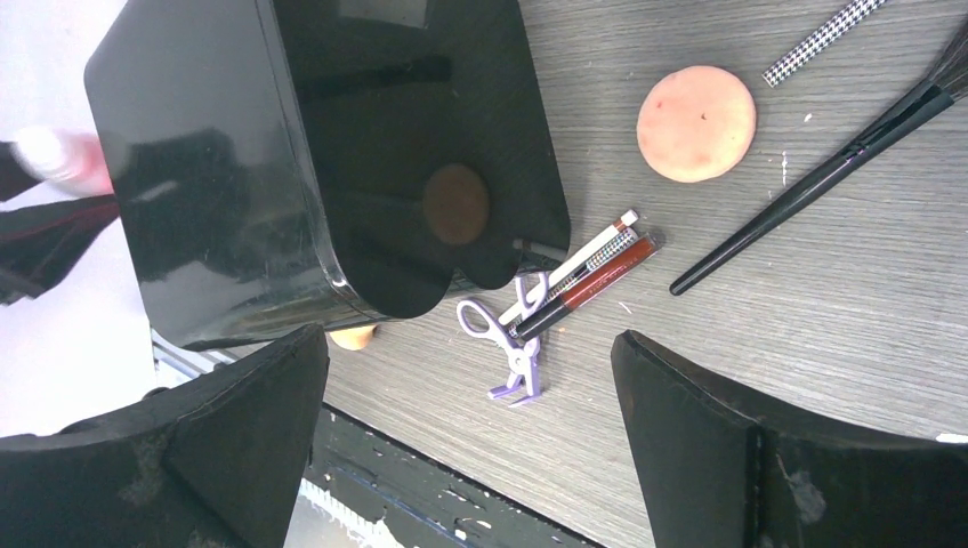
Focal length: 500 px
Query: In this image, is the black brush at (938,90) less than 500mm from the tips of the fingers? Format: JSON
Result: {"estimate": true}
